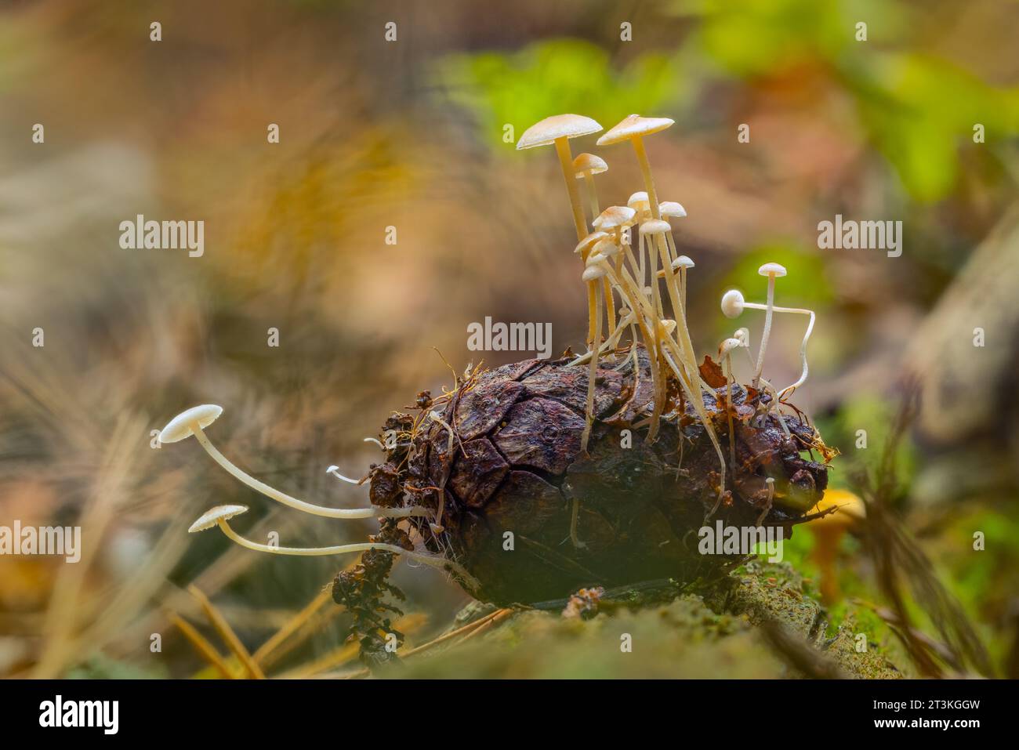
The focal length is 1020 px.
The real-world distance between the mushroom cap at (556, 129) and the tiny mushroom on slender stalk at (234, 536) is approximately 2.3 inches.
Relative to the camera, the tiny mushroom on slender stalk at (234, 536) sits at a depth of 4.7 inches.
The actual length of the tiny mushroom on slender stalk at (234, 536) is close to 1.3 inches.
